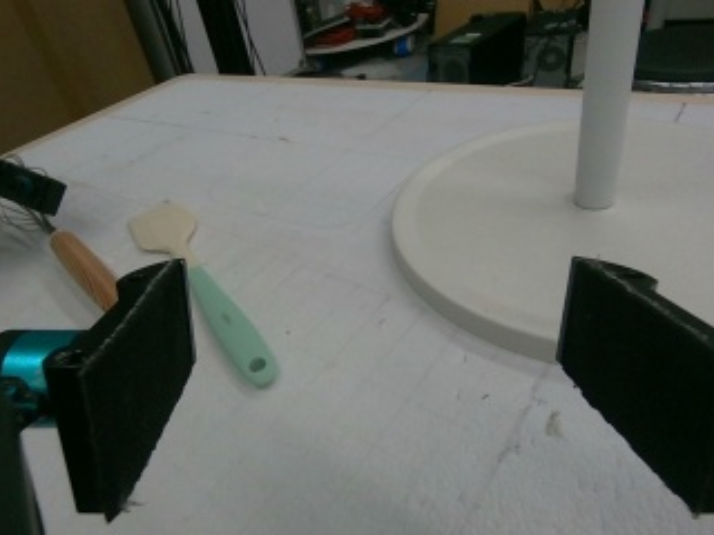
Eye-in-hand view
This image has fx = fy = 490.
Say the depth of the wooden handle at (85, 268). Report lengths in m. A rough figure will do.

0.28 metres

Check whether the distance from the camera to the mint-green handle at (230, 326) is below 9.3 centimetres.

no

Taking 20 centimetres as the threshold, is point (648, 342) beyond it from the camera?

no

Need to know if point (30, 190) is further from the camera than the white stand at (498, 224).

yes

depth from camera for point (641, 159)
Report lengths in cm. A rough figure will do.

28 centimetres

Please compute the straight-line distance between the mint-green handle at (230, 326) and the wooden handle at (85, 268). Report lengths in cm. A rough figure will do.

11 centimetres

